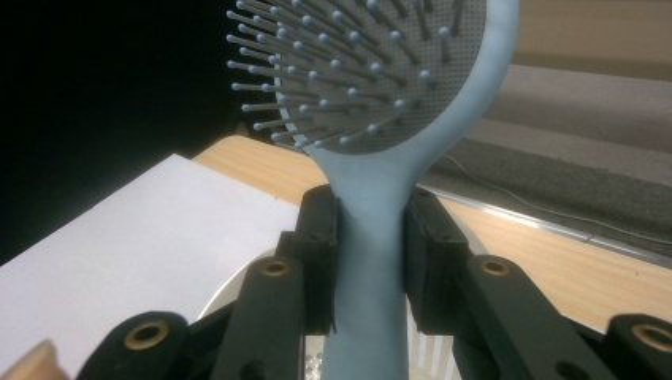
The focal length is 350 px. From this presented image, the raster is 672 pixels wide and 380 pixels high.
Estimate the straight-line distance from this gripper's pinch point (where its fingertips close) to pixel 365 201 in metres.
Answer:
0.021

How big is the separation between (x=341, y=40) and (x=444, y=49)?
0.024 m

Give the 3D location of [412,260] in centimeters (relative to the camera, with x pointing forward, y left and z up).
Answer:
(8.5, -1.9, -1.7)

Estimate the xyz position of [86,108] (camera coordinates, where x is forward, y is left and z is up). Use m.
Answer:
(0.452, 0.329, 0.108)

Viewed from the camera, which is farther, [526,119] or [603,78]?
[603,78]

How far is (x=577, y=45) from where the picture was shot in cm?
125.2

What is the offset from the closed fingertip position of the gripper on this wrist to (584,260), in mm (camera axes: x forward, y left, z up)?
(192, -212, -56)

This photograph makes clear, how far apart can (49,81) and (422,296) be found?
0.521 metres

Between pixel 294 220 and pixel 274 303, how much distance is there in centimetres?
30.4

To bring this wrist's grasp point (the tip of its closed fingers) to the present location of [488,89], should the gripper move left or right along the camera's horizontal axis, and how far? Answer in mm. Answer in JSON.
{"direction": "right", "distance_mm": 27}

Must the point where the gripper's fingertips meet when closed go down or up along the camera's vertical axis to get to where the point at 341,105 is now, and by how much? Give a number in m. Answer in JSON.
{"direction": "up", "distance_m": 0.028}

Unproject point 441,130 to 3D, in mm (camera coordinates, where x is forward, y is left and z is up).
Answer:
(85, -26, 15)

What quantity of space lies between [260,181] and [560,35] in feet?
4.506

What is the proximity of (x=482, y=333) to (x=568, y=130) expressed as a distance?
1831mm

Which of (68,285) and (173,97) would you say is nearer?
(68,285)

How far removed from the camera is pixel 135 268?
341 millimetres

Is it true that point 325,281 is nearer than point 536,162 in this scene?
Yes

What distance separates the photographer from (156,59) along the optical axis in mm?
498

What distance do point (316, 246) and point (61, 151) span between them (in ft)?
1.688

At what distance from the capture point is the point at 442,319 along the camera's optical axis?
78 mm

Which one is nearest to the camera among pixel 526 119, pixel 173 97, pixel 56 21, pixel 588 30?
pixel 56 21

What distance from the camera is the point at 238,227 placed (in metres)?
0.366

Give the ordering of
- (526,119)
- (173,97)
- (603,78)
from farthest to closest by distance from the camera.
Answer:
(603,78)
(526,119)
(173,97)

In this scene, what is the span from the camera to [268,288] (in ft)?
0.212

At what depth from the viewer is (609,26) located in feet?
3.827

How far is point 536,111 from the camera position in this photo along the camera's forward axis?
1.696m

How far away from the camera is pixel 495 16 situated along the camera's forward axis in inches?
2.97
